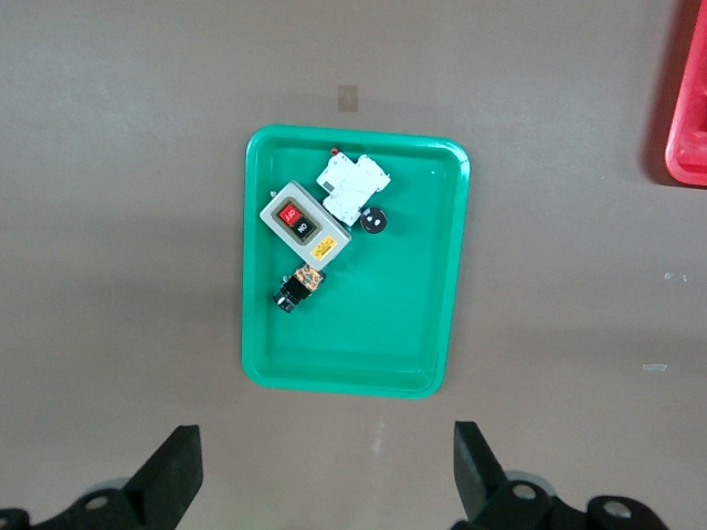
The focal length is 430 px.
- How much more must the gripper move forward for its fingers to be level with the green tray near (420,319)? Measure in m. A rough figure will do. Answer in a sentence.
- Along where the gripper points, the separation between its tips and the green tray is 0.40 m.
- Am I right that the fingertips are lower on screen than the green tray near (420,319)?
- Yes.
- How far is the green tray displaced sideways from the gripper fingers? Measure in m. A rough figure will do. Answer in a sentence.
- Centering the tool tip on the green tray calls for a sideways translation of 0.09 m to the right.
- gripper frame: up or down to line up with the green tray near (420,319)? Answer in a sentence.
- For pointing at the green tray near (420,319), the required vertical shift in gripper coordinates is down.
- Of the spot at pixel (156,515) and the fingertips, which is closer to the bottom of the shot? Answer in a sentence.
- The spot at pixel (156,515) is nearer the bottom of the shot than the fingertips.
